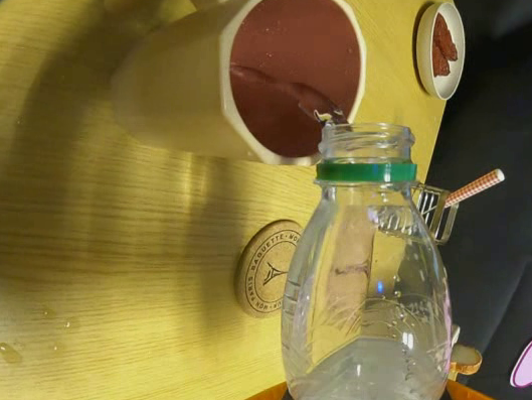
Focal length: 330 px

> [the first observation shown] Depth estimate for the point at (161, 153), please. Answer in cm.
Roughly 19.4 cm.
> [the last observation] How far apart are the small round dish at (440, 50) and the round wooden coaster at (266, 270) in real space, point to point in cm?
Roughly 50.5 cm.
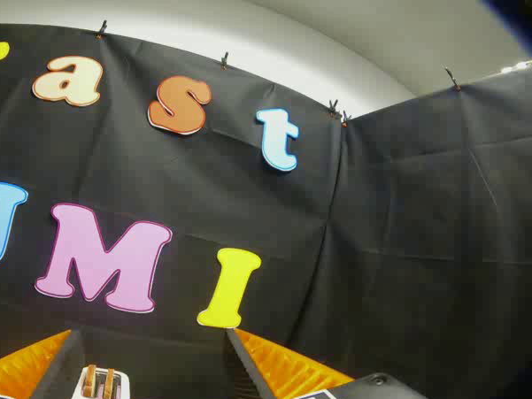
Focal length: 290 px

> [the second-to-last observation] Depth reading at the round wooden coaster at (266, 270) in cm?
Roughly 24.4 cm.
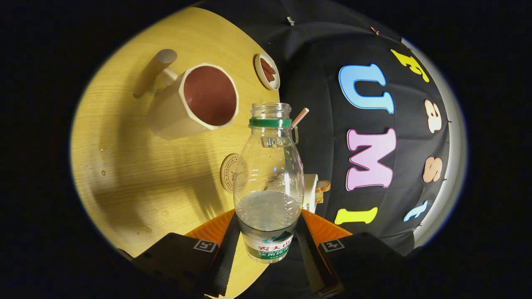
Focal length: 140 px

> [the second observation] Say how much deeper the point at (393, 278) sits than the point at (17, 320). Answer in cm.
Roughly 33.9 cm.
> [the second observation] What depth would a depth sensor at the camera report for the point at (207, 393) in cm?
Roughly 72.4 cm.
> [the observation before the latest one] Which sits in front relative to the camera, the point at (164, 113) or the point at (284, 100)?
The point at (164, 113).
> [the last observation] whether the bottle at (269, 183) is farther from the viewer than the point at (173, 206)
No.
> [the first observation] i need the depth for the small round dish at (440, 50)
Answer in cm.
Roughly 45.8 cm.
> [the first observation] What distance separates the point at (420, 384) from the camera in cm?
Roughly 8.0 cm.
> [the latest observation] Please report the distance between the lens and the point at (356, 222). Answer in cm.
Roughly 58.7 cm.
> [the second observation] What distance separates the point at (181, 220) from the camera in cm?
Roughly 77.6 cm.
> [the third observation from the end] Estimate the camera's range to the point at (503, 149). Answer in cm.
Roughly 51.6 cm.
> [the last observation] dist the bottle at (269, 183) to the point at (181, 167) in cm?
Roughly 14.9 cm.
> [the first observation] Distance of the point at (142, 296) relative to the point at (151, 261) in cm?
Roughly 2.4 cm.
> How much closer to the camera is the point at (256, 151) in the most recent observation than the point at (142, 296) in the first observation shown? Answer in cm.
8.6 cm.
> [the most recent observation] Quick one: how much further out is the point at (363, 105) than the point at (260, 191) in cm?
Roughly 40.4 cm.
